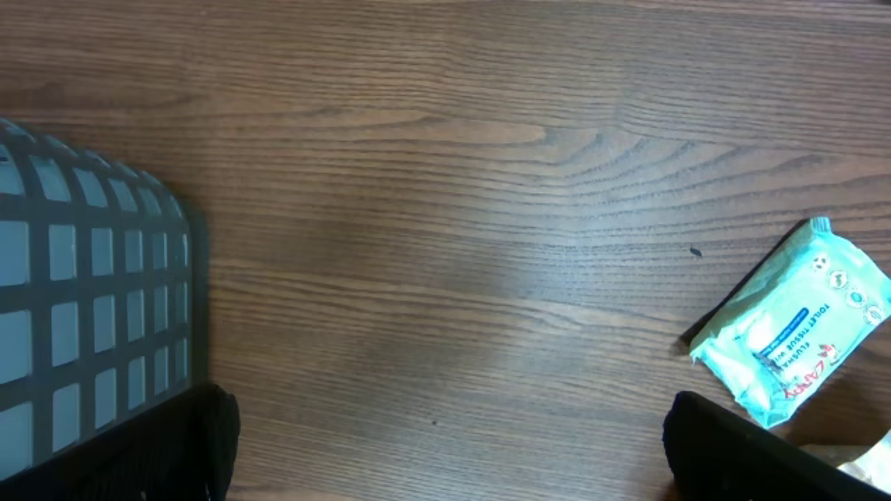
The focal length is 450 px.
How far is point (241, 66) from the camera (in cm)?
33.3
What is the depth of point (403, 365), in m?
0.328
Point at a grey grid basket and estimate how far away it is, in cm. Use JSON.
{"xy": [93, 221], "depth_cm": 21.2}
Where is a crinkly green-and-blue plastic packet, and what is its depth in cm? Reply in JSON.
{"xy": [790, 326], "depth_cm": 28.1}
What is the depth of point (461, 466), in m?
0.326
